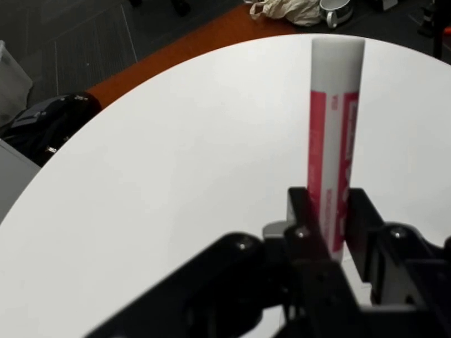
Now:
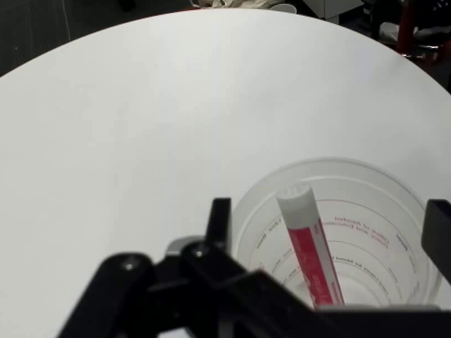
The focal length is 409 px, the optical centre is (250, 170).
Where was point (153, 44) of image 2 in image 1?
[216, 79]
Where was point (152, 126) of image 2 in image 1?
[224, 165]
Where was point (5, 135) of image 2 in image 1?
[97, 179]
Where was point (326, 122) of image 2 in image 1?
[391, 153]
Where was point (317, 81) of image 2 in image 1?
[380, 108]
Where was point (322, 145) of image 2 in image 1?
[389, 177]
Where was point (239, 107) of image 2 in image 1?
[303, 140]
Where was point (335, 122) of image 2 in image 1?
[401, 152]
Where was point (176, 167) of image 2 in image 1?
[250, 206]
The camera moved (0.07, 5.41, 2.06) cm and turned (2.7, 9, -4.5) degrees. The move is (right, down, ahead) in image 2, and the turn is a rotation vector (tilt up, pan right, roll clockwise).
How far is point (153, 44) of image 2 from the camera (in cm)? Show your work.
Match in image 1: (216, 79)
Lens distortion: small
Corrected for the turn = (216, 79) rotated by (-2.7, -9, 4.5) degrees = (157, 92)
Parallax in y = 92 - 44 = 48 px
Pixels from centre = 92 - 170 = -78 px
Depth = (focal length × move down - pixels from centre × move ahead) / parallax = (409 × 5.41 - (-78) × 2.06) / 48 = (2212.69 - (-160.68)) / 48 = 2373.37 / 48 = 49.4 cm
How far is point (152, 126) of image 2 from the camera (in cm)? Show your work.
Match in image 1: (224, 165)
Lens distortion: small
Corrected for the turn = (224, 165) rotated by (-2.7, -9, 4.5) degrees = (158, 180)
Parallax in y = 180 - 126 = 54 px
Pixels from centre = 180 - 170 = 10 px
Depth = (focal length × move down - pixels from centre × move ahead) / parallax = (409 × 5.41 - 10 × 2.06) / 54 = (2212.69 - 20.6) / 54 = 2192.09 / 54 = 40.6 cm
